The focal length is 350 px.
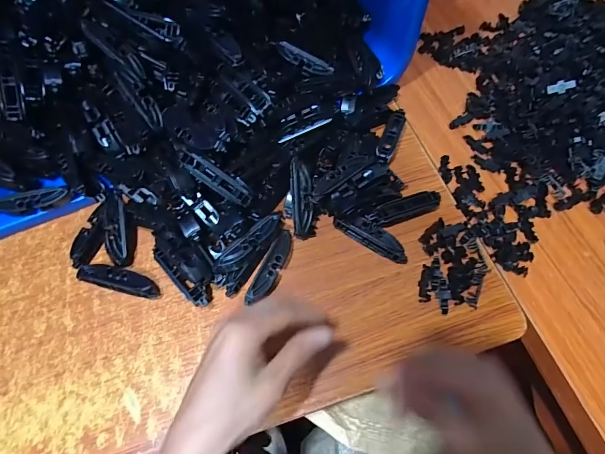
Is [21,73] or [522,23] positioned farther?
[522,23]

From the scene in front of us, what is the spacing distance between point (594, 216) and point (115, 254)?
50.1cm

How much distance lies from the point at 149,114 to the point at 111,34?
82 mm

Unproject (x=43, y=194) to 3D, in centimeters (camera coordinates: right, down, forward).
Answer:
(-26.2, -3.3, 35.6)

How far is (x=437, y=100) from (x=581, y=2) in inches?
10.40

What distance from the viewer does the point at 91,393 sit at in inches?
11.95

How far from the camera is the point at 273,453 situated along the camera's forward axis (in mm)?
562

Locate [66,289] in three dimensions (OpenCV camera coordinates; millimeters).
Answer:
(-232, 61, 347)

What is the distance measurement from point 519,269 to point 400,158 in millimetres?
173

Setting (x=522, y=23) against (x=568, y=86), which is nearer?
(x=568, y=86)

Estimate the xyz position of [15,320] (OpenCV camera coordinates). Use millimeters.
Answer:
(-271, 88, 334)

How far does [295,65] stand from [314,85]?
0.033m

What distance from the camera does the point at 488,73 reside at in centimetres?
47.3

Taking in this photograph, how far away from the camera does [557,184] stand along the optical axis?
1.291 feet

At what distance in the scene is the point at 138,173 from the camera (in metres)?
0.351

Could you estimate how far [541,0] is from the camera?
1.692 feet

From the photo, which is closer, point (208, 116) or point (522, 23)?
point (208, 116)

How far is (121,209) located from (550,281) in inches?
17.12

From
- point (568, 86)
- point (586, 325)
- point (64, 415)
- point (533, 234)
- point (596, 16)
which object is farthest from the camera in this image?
point (596, 16)

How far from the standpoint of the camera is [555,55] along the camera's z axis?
468 millimetres

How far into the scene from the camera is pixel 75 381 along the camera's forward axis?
1.012 feet

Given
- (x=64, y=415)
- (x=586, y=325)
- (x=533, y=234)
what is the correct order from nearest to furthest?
1. (x=64, y=415)
2. (x=586, y=325)
3. (x=533, y=234)

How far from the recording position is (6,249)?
0.366 m
